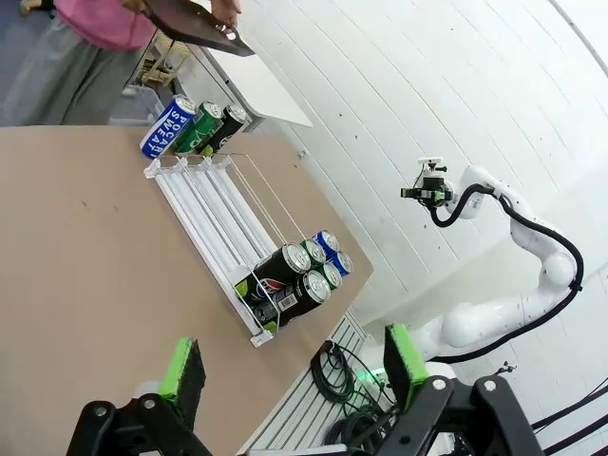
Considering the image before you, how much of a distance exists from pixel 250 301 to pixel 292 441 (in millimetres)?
363

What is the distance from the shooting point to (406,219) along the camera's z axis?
2.054 m

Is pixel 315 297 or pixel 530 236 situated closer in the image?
pixel 315 297

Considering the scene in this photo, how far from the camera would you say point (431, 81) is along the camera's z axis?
6.038 ft

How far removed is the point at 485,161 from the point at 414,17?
0.998 meters

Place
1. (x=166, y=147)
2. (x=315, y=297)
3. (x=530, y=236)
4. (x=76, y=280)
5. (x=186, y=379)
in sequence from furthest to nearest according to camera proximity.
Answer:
(x=530, y=236), (x=166, y=147), (x=315, y=297), (x=76, y=280), (x=186, y=379)

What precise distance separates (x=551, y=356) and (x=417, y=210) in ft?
4.516

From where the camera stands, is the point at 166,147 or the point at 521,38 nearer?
the point at 166,147

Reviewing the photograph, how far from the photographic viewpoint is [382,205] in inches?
82.77

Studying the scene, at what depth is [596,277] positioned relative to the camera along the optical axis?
1.585 m

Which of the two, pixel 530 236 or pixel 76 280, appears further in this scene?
pixel 530 236

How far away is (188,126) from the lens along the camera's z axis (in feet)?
2.131

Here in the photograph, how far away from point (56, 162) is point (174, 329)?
31.9cm

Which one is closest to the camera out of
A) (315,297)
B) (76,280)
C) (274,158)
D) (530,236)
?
(76,280)

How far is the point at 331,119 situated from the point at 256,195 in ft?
4.803

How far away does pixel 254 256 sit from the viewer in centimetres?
68.9

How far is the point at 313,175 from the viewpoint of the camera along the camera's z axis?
2251 mm

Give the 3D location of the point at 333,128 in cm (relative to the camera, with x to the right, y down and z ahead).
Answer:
(19.4, -66.3, 214.0)

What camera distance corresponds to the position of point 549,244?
0.739 meters

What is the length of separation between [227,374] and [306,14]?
7.552 ft

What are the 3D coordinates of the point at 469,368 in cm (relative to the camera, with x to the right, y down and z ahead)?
(111.5, 91.3, 200.5)

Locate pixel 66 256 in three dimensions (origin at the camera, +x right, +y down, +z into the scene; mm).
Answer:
(-315, 32, 382)

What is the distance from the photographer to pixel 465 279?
1951mm
